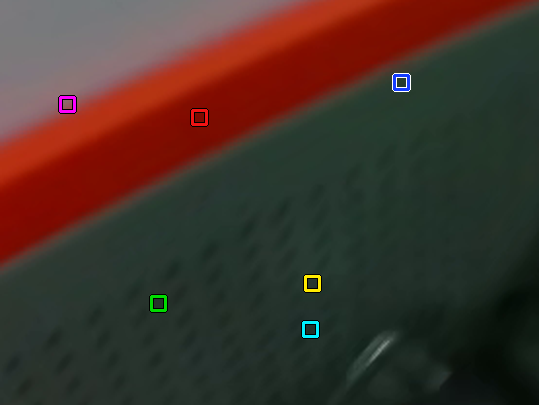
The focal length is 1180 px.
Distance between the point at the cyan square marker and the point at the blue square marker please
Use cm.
8.1 cm

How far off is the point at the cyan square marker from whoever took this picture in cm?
31.6 cm

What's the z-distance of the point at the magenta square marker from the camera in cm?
23.4 cm

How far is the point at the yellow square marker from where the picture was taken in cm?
30.1 cm

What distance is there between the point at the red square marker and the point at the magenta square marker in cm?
2.6 cm

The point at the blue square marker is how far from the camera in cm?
26.7 cm

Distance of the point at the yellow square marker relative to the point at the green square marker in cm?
4.8 cm

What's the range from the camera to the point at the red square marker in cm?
23.9 cm

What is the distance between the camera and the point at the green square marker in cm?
27.0 cm

